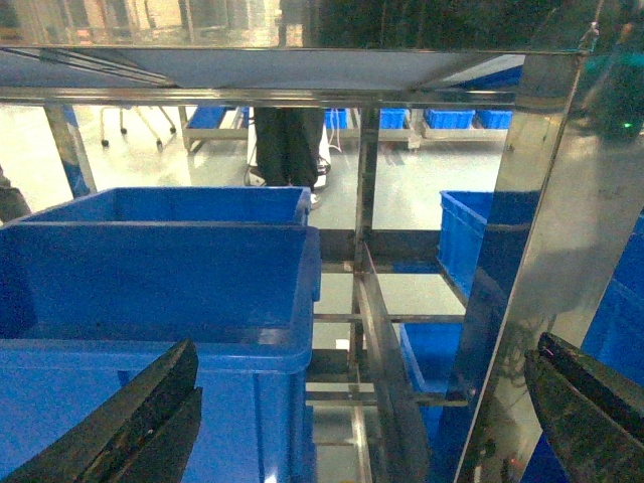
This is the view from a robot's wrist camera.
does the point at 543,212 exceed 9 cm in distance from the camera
Yep
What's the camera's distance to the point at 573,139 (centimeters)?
13.0 cm.
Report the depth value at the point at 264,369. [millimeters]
280 mm.
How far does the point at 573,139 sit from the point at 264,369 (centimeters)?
It's about 22.8 cm.
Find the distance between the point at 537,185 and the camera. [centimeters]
It's 14.5 cm away.
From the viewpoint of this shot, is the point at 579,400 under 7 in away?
Yep
